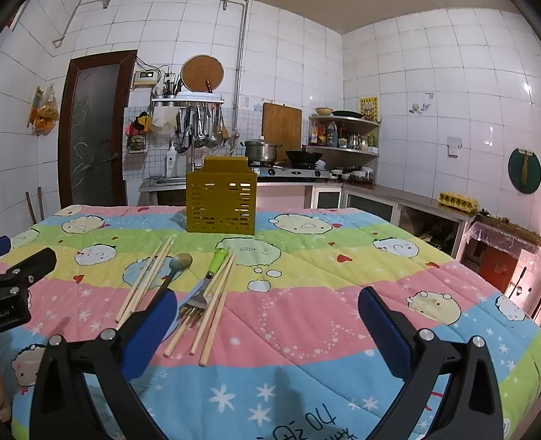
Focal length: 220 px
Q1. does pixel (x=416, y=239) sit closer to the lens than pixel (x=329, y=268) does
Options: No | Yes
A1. No

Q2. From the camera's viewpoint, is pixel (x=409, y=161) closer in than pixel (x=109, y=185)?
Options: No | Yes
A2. No

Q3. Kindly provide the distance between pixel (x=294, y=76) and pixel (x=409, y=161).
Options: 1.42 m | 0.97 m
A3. 1.42 m

